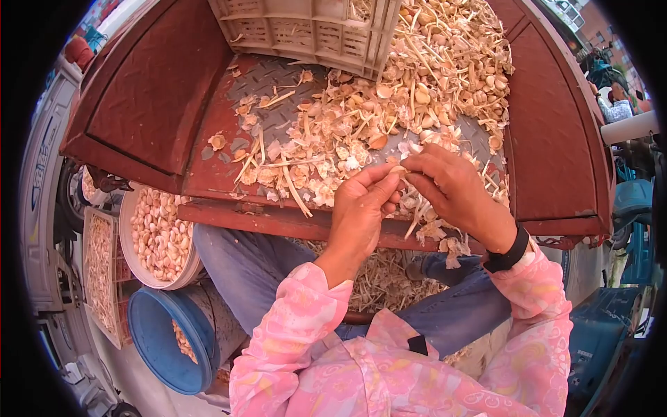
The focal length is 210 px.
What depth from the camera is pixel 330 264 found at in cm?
21.7

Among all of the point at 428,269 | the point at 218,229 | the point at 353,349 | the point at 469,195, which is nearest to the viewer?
the point at 469,195

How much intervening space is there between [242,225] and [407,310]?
35.1 centimetres

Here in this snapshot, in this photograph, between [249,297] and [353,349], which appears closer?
[353,349]

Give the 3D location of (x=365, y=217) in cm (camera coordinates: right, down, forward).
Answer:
(2.2, 0.3, 21.7)

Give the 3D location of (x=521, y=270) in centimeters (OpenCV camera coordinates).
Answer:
(21.3, 6.7, 18.3)

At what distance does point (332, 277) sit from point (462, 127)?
36.7 centimetres

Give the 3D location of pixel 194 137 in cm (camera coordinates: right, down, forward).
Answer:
(-24.9, -12.8, 27.5)

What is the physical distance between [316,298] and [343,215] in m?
0.093

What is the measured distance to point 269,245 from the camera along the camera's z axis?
0.417 metres

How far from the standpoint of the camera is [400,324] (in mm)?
358

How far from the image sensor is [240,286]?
320 millimetres

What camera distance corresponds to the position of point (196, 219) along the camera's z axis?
27.6 cm

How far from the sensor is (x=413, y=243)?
0.325 m

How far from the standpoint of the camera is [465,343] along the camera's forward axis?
29.5 centimetres

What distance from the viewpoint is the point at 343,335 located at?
335mm

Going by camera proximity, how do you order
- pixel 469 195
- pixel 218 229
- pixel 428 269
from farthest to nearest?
pixel 428 269 → pixel 218 229 → pixel 469 195

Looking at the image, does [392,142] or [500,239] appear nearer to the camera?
[500,239]

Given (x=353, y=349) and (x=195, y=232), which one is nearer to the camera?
(x=353, y=349)

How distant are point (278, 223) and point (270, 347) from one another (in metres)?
0.171

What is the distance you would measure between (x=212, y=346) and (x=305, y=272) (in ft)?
1.250

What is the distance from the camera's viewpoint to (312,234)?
306mm

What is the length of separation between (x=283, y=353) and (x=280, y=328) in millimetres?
36
